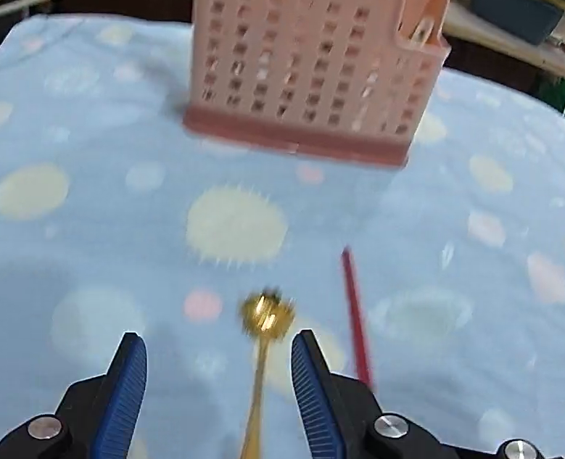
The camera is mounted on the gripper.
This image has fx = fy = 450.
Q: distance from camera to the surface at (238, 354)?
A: Maybe 220 millimetres.
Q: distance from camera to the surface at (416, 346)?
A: Maybe 244 millimetres.
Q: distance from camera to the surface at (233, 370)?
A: Maybe 213 millimetres.
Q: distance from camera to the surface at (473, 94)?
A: Maybe 512 millimetres.
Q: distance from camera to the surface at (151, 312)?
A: Maybe 225 millimetres.
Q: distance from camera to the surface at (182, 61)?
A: Maybe 420 millimetres.
